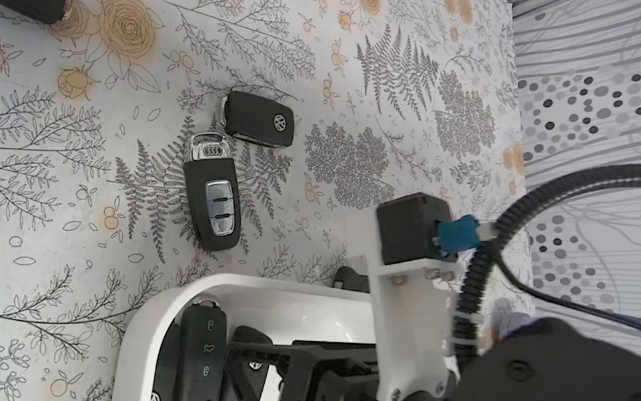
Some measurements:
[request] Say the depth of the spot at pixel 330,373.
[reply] 21.1 centimeters
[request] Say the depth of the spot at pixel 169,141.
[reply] 30.3 centimeters
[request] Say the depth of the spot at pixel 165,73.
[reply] 30.5 centimeters
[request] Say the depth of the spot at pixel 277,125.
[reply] 35.9 centimeters
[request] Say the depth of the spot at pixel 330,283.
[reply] 41.3 centimeters
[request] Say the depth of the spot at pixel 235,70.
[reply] 35.4 centimeters
